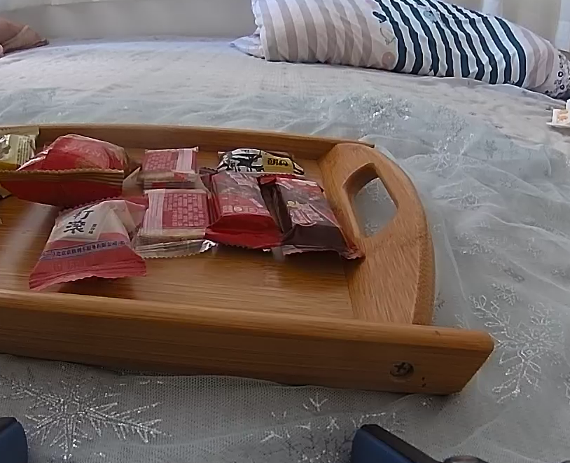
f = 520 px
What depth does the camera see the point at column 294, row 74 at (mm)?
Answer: 962 mm
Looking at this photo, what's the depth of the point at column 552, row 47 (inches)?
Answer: 50.5 in
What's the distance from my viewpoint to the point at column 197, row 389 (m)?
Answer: 0.160 m
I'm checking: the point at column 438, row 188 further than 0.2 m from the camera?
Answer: yes
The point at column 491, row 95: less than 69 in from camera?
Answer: yes
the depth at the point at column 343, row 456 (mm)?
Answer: 142 mm
